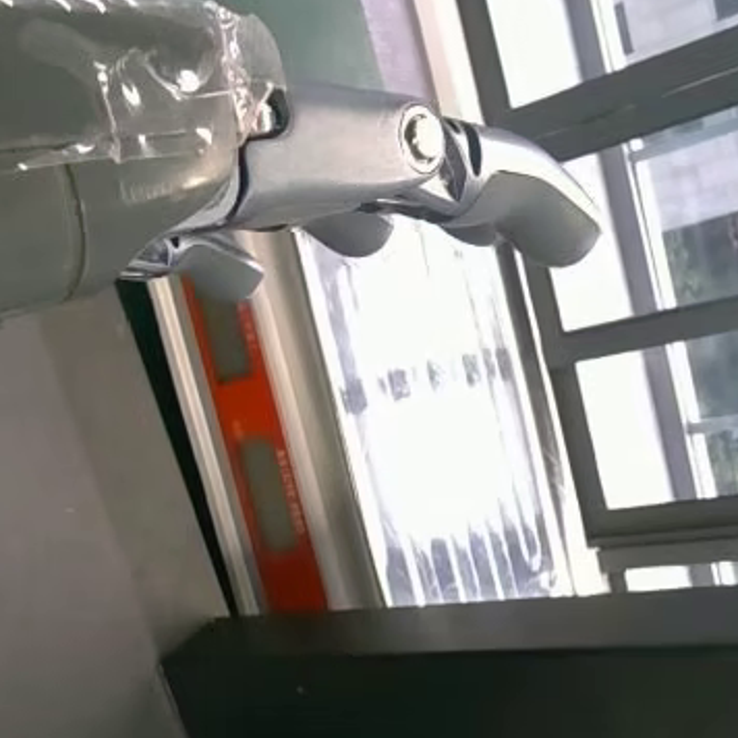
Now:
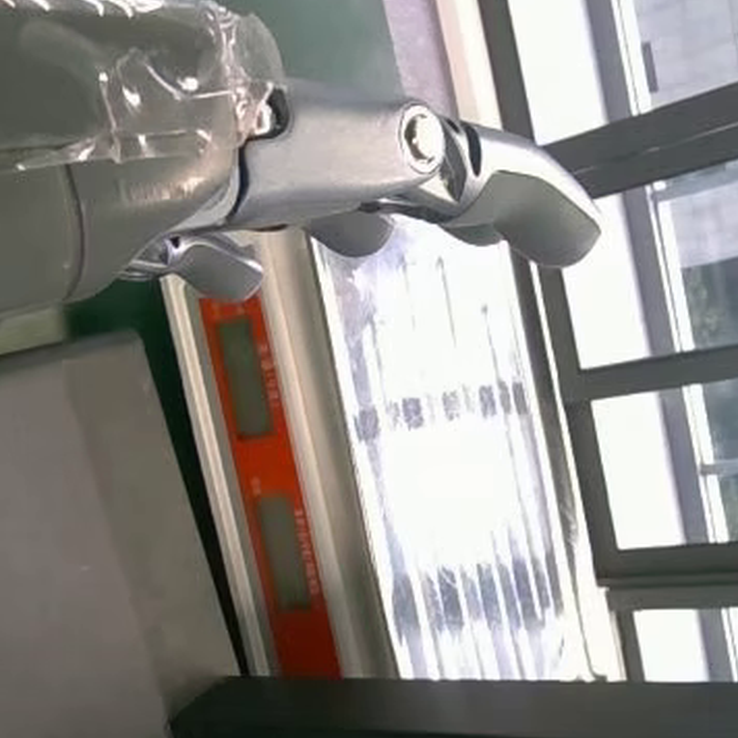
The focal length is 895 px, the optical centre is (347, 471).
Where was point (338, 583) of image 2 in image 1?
[325, 529]
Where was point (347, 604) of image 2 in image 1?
[333, 547]
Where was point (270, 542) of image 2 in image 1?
[255, 485]
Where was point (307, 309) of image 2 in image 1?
[282, 250]
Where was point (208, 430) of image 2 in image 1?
[188, 375]
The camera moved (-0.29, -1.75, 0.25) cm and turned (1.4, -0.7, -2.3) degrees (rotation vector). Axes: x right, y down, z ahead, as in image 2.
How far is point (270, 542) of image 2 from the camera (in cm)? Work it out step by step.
Same point in image 1: (255, 485)
Lens distortion: small
With the camera's turn undone = (255, 485) rotated by (-1.4, 0.7, 2.3) degrees = (265, 503)
Disparity in y = 503 - 542 = -39 px
Pixels from centre = 503 - 471 = 32 px
Depth = (focal length × move down - pixels from centre × move ahead) / disparity = (895 × (-1.75) - 32 × 0.25) / (-39) = (-1566.25 - 8) / (-39) = -1574.25 / (-39) = 40.4 cm
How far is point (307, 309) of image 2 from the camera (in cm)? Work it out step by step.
Same point in image 1: (282, 250)
Lens distortion: small
With the camera's turn undone = (282, 250) rotated by (-1.4, 0.7, 2.3) degrees = (302, 271)
Disparity in y = 271 - 309 = -38 px
Pixels from centre = 271 - 471 = -200 px
Depth = (focal length × move down - pixels from centre × move ahead) / disparity = (895 × (-1.75) - (-200) × 0.25) / (-38) = (-1566.25 - (-50)) / (-38) = -1516.25 / (-38) = 39.9 cm
